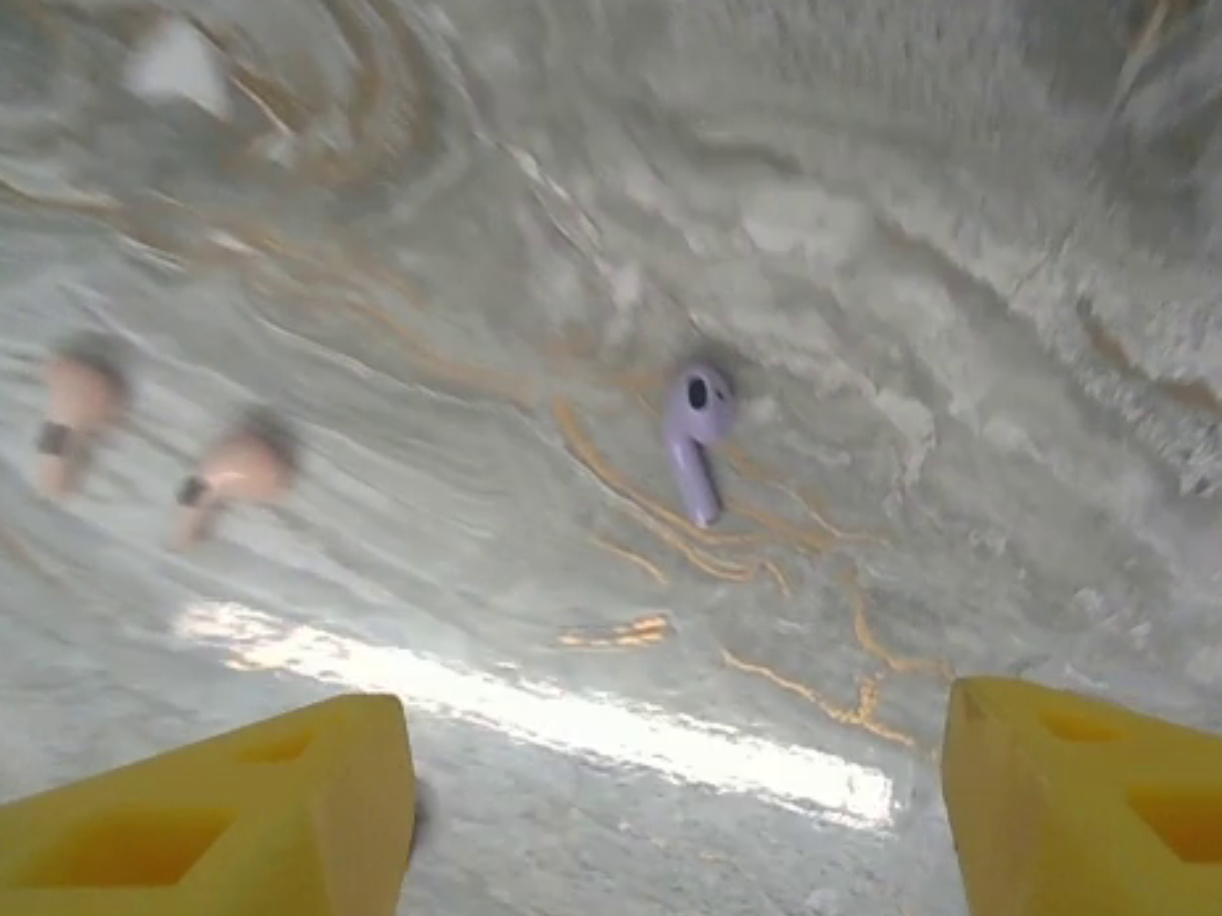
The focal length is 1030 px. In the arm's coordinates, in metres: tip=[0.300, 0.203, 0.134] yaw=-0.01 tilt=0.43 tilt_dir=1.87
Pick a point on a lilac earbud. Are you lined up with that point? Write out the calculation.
Lilac earbud: at (700, 402)
Spot straight below the gripper: (753, 501)
Offset right in the image ~ -0.009 m
Offset up in the image ~ 0.022 m
Image right, in the arm's axes = (cos(yaw), sin(yaw)) = (cos(-0.01), sin(-0.01)) = (1.000, -0.010)
Image up, in the arm's axes = (-sin(yaw), cos(yaw)) = (0.010, 1.000)
Move = offset right * image right + offset up * image up = -0.009 * (1.000, -0.010) + 0.022 * (0.010, 1.000) = (-0.009, 0.022) m
New position = tip + move = (0.300, 0.203) + (-0.009, 0.022) = (0.291, 0.225) m
Distance to move = sqrt((-0.009)**2 + 0.022**2) = 0.024 m
Lined up (within 0.02 m)? 0.024 >= 0.02, so no
